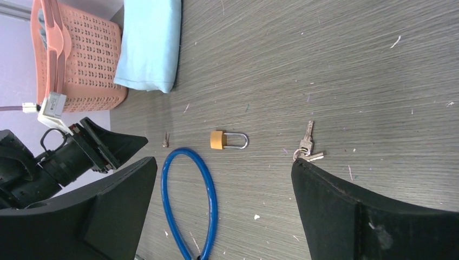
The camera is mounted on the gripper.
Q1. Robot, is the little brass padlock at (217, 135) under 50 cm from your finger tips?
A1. Yes.

